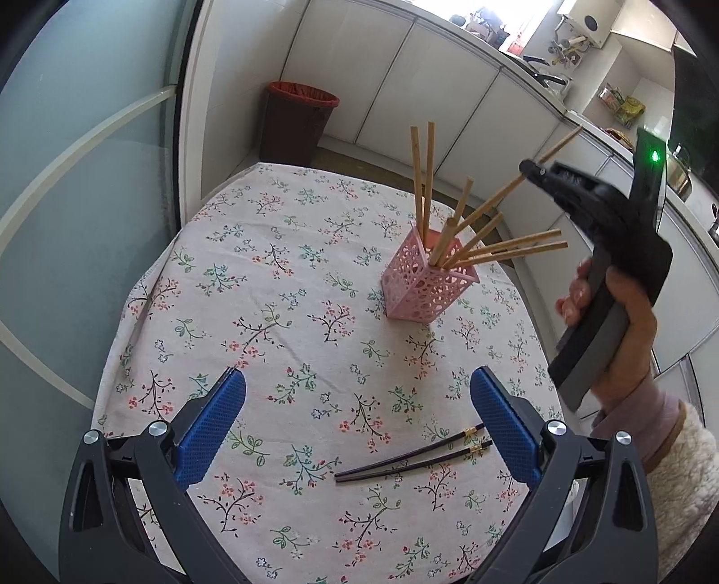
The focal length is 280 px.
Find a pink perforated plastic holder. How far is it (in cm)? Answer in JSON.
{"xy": [418, 290], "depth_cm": 30.8}
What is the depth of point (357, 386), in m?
0.277
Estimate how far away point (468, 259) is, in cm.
30.7
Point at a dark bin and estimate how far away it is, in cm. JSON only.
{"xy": [298, 112], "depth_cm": 73.2}
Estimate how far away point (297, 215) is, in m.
0.398
